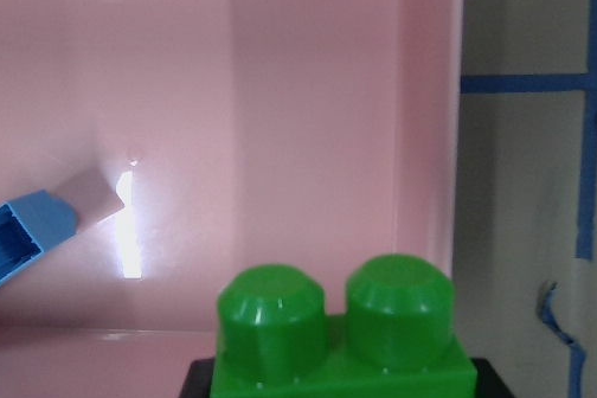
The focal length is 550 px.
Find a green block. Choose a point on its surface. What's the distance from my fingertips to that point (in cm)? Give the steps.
Where the fingertips would meet: at (340, 388), depth ≈ 16.0 cm
Green block: at (365, 387), depth ≈ 12.7 cm
Forward = object depth - fingertip depth = 12.7 - 16.0 = -3.3 cm
Right of the fingertips ≈ 0.4 cm
Down from the fingertips ≈ -1.2 cm
Total distance = √(forward² + right² + down²) = √((-3.3)² + 0.4² + (-1.2)²) = 3.5 cm
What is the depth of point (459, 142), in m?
0.320
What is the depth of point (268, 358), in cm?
12.7
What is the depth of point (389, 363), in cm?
13.0
